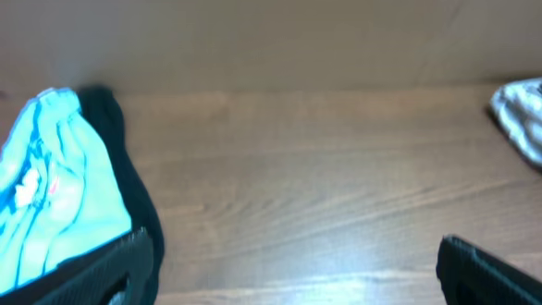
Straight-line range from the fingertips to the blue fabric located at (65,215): 42.4 cm.
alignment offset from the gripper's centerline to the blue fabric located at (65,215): Left 30.2 cm, then down 18.7 cm.
